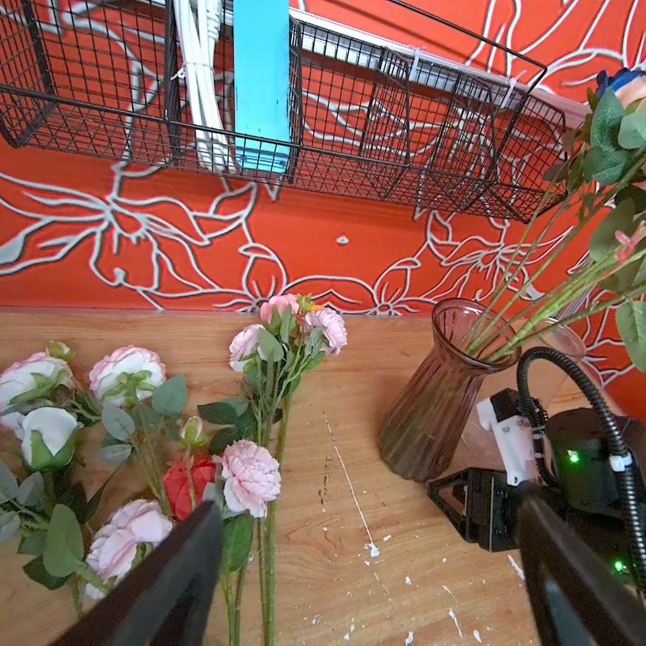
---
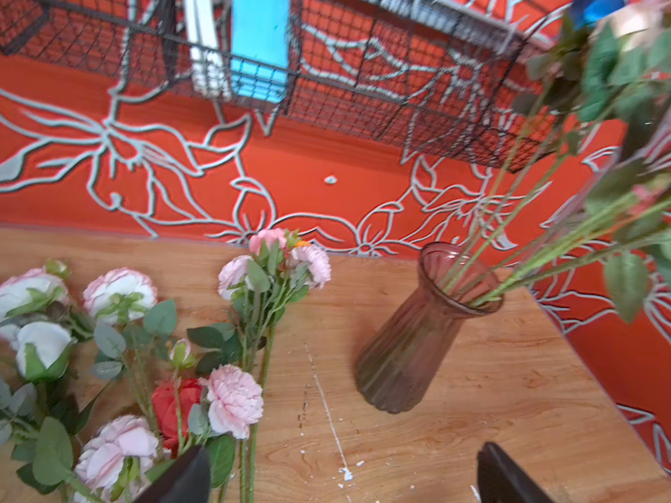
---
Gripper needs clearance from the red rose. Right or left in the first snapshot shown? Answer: Right.
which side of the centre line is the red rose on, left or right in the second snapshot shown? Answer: Left.
